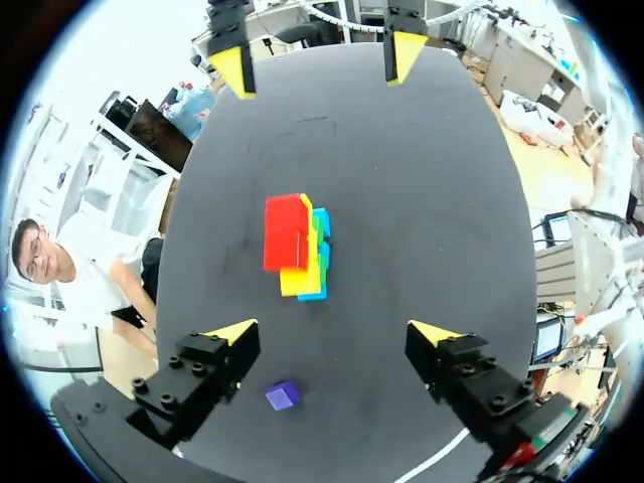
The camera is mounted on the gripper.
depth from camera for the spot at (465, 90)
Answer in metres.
0.311 m

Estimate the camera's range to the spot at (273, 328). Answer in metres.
0.265 m

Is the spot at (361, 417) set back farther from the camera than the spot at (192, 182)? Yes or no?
no

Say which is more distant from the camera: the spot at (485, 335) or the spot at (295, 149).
the spot at (295, 149)

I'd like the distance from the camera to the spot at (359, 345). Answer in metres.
0.244 m

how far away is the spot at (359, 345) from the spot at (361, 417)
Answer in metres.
0.111 m

